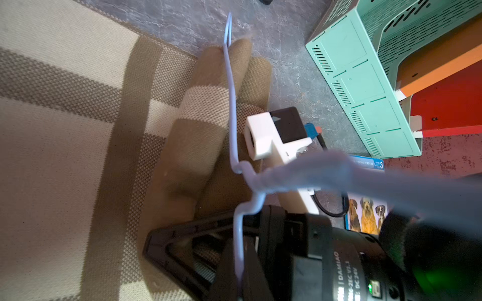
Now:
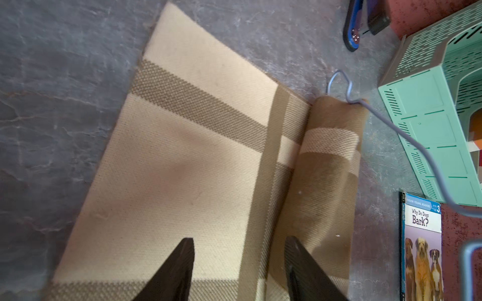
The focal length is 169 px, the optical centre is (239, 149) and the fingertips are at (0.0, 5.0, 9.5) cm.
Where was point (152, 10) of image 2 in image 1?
out of view
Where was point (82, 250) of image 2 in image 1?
out of view
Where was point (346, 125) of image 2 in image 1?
[220, 80]
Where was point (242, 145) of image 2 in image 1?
[72, 115]
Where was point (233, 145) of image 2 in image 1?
[52, 115]
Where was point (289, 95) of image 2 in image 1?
[161, 49]
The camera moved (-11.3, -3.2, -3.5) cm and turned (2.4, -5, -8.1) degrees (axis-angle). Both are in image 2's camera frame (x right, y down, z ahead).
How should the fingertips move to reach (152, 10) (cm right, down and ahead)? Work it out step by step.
Match in image 1: out of view, so can't triangulate
Depth by eye ~ 15.1 cm
Right of the camera ~ -7.8 cm
Down from the camera ~ -11.7 cm
Offset = (right, down, depth) - fingertips = (-7.8, -11.7, 15.1) - (0.0, 5.0, 9.5) = (-7.8, -16.7, 5.6) cm
Between the fingers? no
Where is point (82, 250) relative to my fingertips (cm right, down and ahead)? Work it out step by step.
Match in image 1: out of view, so can't triangulate
Depth by eye ~ 10.8 cm
Right of the camera ~ -10.1 cm
Down from the camera ~ 6.1 cm
Offset = (right, down, depth) - fingertips = (-10.1, 6.1, 10.8) - (0.0, 5.0, 9.5) = (-10.1, 1.1, 1.3) cm
Between the fingers? no
